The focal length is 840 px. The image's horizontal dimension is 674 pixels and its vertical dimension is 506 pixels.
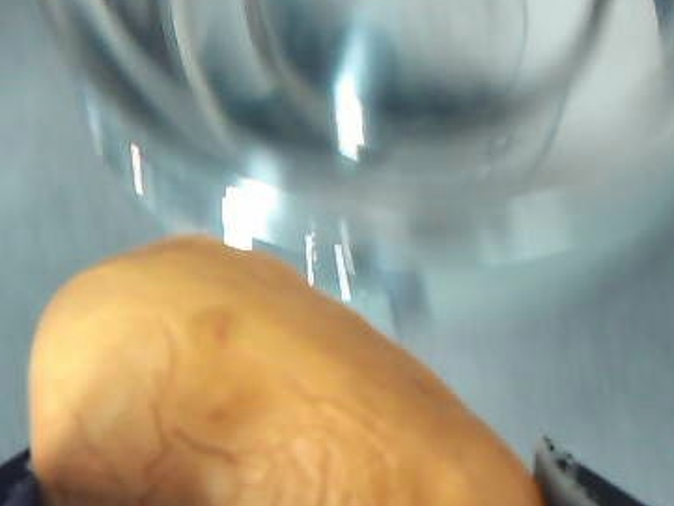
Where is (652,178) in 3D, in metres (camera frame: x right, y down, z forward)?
(0.078, -0.018, 0.213)

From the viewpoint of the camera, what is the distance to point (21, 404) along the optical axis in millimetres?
355

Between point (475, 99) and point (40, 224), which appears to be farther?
point (40, 224)

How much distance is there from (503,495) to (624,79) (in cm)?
24.2

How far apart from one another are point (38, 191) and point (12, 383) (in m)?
0.085

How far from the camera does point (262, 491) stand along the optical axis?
0.315 feet

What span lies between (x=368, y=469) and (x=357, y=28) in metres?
0.263

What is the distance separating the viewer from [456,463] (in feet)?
0.338

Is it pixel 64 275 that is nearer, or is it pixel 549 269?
pixel 549 269

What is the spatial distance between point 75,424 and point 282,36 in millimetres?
260

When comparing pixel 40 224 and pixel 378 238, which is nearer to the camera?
pixel 378 238

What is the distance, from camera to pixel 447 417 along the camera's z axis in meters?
0.110

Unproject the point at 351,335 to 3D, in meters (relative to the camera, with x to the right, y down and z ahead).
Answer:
(0.002, 0.011, 0.113)

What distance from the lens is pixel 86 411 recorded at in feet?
0.335

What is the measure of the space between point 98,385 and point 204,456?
0.65 inches

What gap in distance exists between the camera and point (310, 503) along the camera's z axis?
96mm

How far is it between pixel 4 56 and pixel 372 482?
346 millimetres

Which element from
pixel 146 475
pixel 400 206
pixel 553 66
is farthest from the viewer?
pixel 553 66

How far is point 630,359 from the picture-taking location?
331 millimetres

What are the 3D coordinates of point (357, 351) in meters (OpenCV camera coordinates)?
(0.003, 0.013, 0.110)

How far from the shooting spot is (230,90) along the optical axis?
1.087ft

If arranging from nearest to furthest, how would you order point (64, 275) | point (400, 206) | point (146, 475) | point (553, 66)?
point (146, 475)
point (400, 206)
point (553, 66)
point (64, 275)

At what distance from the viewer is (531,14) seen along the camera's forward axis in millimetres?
325
